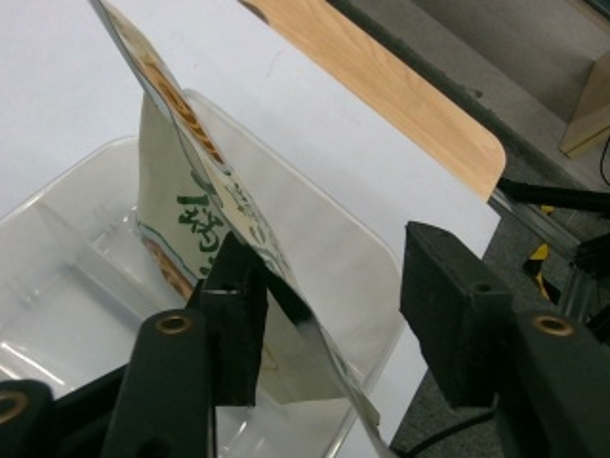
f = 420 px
Operator: How long would a straight line from pixel (x=426, y=426) to pixel (x=544, y=285) be? (in mm) Answer in JSON.
Robot: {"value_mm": 524}
Operator: Which is nearer to the camera, would you say: pixel (x=317, y=170) or pixel (x=214, y=321)? Answer in JSON.
Robot: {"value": "pixel (x=214, y=321)"}
Operator: How far away from the viewer does pixel (x=166, y=52) sit? (in mm) Answer in JSON.
Robot: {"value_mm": 274}
Operator: Out of pixel (x=544, y=285) and pixel (x=126, y=313), which is closer in? Answer in JSON.
Robot: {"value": "pixel (x=126, y=313)"}
